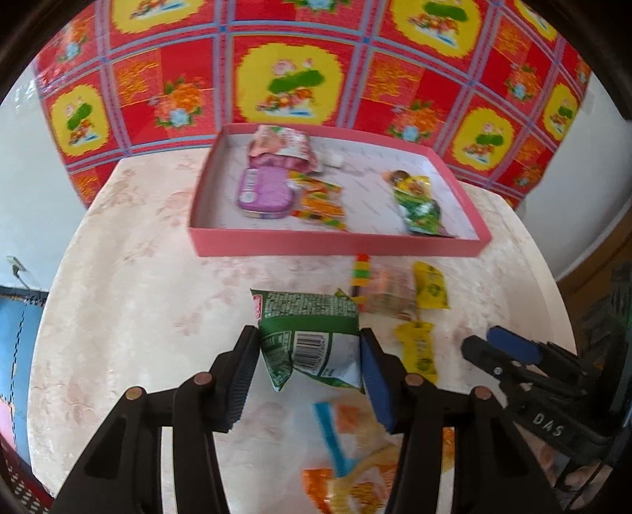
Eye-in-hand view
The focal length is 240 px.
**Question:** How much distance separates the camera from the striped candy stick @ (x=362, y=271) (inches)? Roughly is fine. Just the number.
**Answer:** 7

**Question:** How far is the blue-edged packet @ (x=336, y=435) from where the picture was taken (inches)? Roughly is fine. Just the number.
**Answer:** 4

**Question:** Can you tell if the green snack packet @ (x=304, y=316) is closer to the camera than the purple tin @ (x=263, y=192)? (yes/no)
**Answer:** yes

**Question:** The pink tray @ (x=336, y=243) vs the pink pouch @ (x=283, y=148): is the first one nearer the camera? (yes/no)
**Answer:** yes

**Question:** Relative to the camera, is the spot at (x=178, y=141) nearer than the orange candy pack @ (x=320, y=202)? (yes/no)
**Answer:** no

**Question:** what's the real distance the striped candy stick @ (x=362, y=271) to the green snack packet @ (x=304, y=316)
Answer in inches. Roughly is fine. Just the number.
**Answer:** 3

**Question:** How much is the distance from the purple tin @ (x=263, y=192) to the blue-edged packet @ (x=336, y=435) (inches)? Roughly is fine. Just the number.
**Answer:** 7

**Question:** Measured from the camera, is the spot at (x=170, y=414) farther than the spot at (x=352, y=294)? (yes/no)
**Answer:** no

